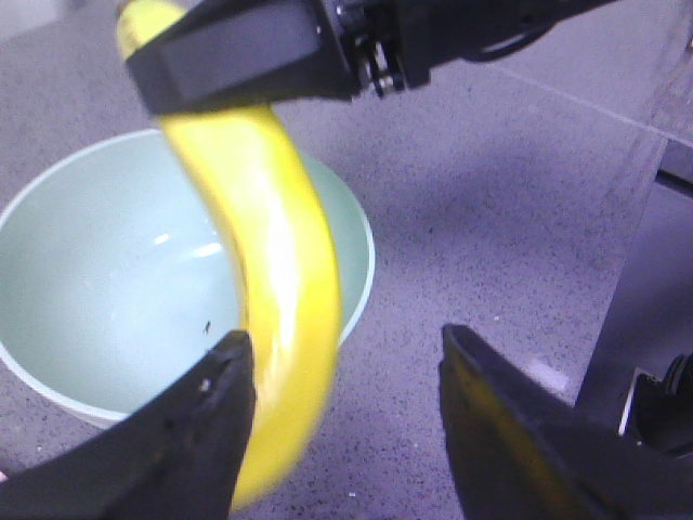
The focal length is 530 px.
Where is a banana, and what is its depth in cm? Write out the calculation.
Location: (239, 157)
Edges: (231, 109), (298, 458)
Span in the image = sqrt((298 - 231)^2 + (458 - 109)^2) = 355 px
True span ≈ 10.6 cm
Depth = focal length * true span / span in the image = 530 * 10.6 / 355 = 15.8 cm
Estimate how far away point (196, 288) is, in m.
0.36
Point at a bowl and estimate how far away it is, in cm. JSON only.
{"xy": [119, 291], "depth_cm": 34.2}
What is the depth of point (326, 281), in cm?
16.2
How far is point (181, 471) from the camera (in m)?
0.07
